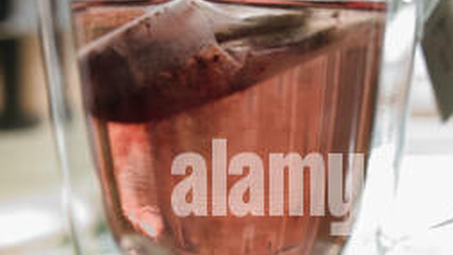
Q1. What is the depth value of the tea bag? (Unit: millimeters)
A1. 259

